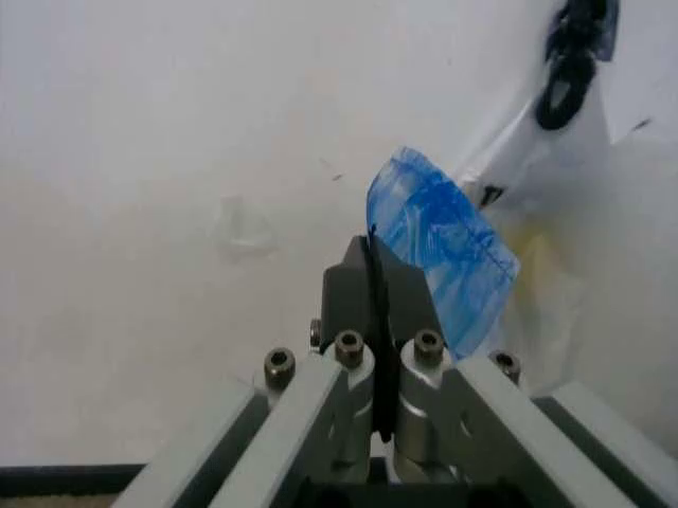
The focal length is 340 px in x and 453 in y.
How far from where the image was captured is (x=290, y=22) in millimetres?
334

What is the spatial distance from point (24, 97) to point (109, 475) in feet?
1.487

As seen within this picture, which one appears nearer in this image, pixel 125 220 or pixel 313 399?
pixel 313 399

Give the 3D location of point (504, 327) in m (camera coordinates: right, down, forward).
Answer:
(0.246, 0.077, 0.505)

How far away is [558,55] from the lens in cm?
35.9

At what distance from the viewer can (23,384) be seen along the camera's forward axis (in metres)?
0.476

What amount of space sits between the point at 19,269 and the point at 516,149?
588mm

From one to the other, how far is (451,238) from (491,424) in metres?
0.084

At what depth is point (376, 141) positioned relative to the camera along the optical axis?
1.282ft

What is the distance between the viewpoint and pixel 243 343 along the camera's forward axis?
1.596 feet

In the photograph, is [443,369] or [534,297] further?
[534,297]

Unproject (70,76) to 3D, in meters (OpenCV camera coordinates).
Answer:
(-0.258, -0.132, 0.331)

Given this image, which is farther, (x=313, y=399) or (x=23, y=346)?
(x=23, y=346)

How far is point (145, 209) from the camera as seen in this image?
0.393 meters

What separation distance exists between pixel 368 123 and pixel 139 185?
259mm

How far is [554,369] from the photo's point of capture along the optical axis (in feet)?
1.907

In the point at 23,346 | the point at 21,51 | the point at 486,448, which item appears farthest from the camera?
the point at 23,346

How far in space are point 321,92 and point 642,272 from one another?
1.706 ft

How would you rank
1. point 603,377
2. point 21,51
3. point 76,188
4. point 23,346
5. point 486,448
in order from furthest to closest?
point 603,377, point 23,346, point 76,188, point 21,51, point 486,448

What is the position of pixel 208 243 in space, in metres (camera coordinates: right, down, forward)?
(-0.157, -0.013, 0.419)

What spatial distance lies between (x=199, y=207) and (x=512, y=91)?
369 mm

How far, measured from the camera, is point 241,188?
39.6 centimetres

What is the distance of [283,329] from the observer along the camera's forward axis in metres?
0.483
